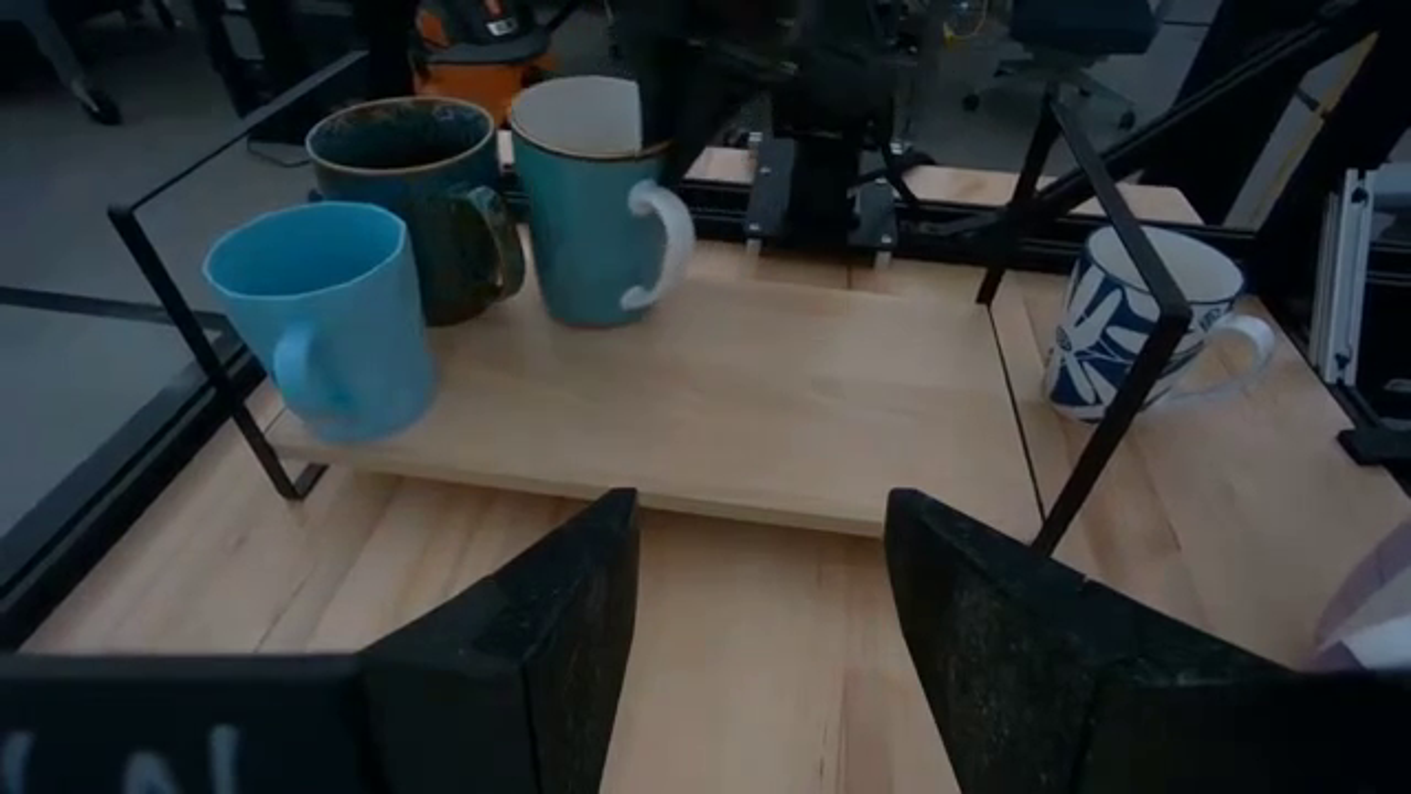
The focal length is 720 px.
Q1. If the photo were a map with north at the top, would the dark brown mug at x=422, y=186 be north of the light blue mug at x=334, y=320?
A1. Yes

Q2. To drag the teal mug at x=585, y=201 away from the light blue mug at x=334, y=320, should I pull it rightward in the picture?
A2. Yes

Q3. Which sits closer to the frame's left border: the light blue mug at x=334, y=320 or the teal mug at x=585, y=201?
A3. The light blue mug

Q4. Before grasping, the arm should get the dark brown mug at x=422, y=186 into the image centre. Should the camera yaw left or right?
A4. Left

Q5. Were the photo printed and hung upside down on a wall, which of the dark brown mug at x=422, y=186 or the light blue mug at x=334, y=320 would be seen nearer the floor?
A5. The dark brown mug

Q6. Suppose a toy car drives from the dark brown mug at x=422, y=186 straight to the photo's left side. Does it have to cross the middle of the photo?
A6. No

